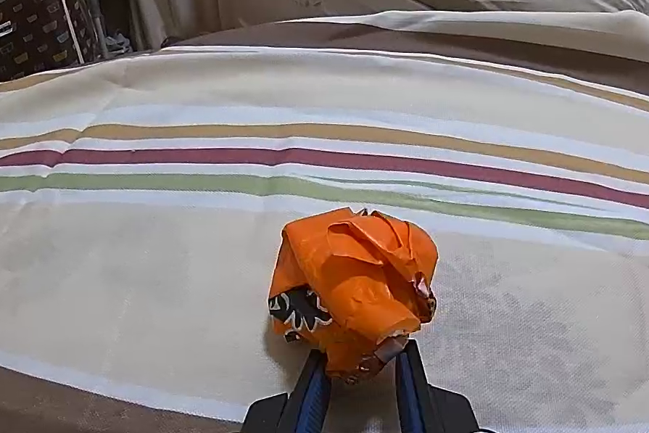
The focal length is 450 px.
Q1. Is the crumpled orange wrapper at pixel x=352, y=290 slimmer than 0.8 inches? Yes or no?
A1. no

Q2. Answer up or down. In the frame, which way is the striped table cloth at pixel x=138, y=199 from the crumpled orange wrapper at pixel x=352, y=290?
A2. up

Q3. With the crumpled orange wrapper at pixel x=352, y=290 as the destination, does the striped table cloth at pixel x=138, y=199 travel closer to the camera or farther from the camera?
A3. closer

